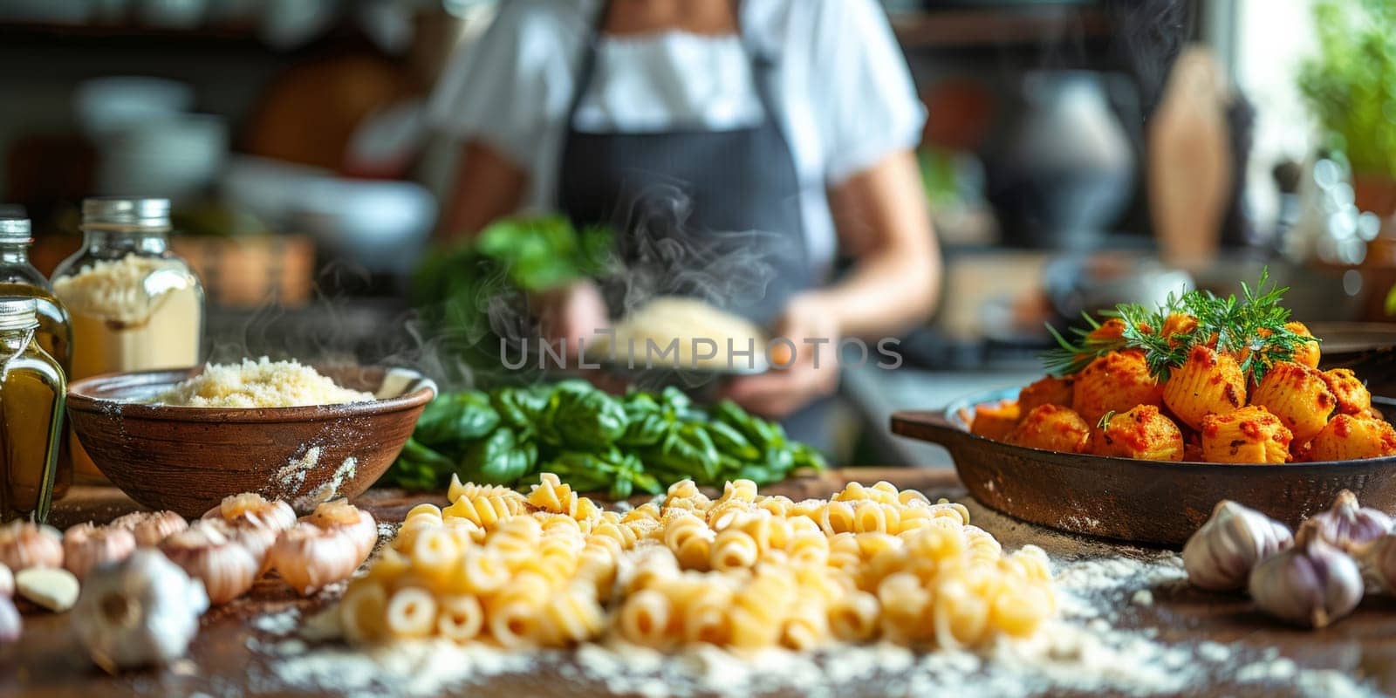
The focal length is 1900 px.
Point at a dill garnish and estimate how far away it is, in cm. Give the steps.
Location: (1211, 328)
Edges: (1043, 353), (1309, 337)
Span in pixels = sqrt((1309 - 1043)^2 + (353 - 337)^2) = 266 px
Real span ≈ 14.7 cm
Distance = focal length * real span / span in pixels = 1900 * 14.7 / 266 = 105.0 cm
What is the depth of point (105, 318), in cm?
113.2
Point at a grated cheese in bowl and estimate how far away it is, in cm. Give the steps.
Location: (258, 387)
Edges: (153, 401), (367, 393)
Span in pixels = sqrt((367 - 153)^2 + (401 - 393)^2) = 214 px
Real span ≈ 11.8 cm
Distance = focal length * real span / span in pixels = 1900 * 11.8 / 214 = 104.8 cm
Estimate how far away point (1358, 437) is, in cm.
98.7
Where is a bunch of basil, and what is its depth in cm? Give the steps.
Location: (593, 439)
Edges: (414, 439), (820, 455)
Span in pixels = sqrt((820 - 414)^2 + (455 - 439)^2) = 406 px
Real span ≈ 25.2 cm
Distance = focal length * real span / span in pixels = 1900 * 25.2 / 406 = 117.9 cm
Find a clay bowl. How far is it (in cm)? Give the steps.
Location: (244, 439)
Edges: (83, 444), (409, 433)
Span in pixels = sqrt((409 - 83)^2 + (444 - 433)^2) = 326 px
Real span ≈ 17.5 cm
Distance = focal length * real span / span in pixels = 1900 * 17.5 / 326 = 102.0 cm
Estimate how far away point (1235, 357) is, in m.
1.032
